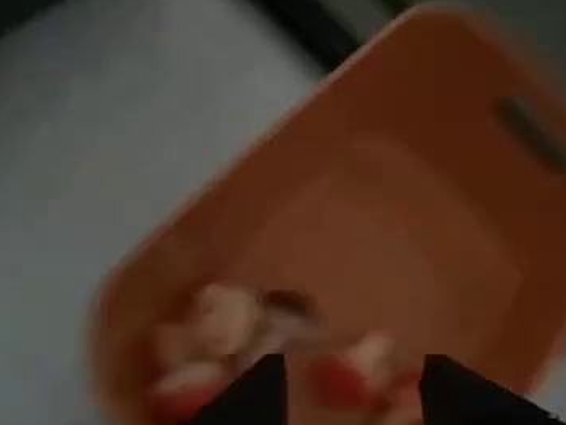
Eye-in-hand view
**Question:** the red radish at pixel (x=349, y=374) less than 7 cm from the end effector fingertips
Write 1 for yes and 0 for no.
**Answer:** 0

